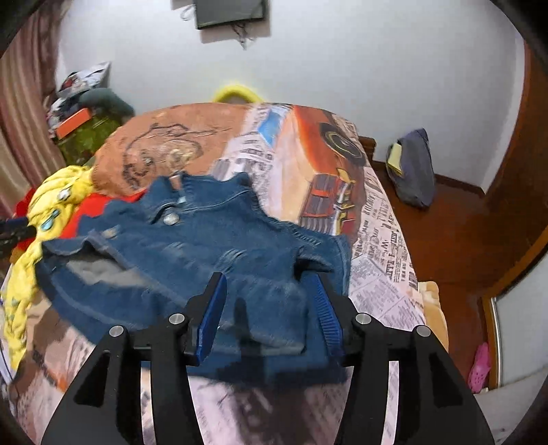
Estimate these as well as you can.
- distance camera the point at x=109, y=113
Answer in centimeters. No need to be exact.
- Approximately 107 centimeters
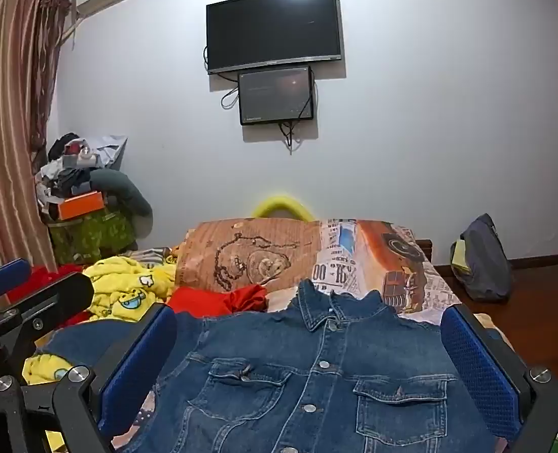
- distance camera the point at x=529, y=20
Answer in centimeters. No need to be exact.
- Approximately 112 centimeters
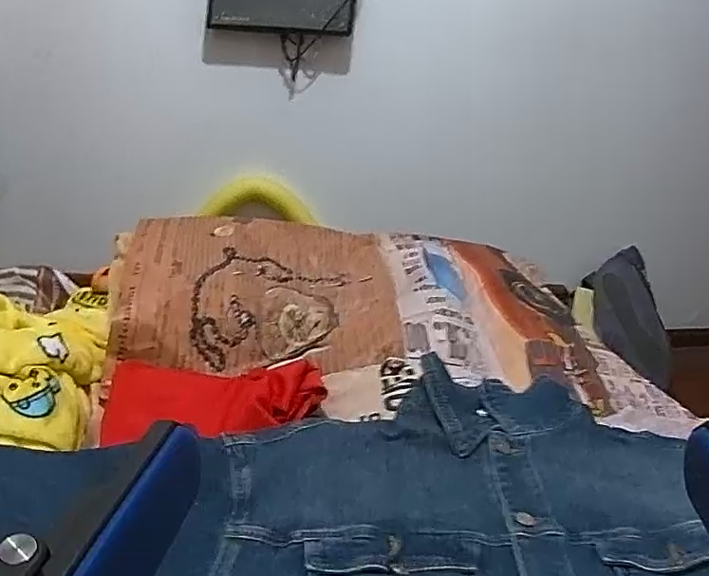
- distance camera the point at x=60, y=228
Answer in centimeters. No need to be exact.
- Approximately 162 centimeters
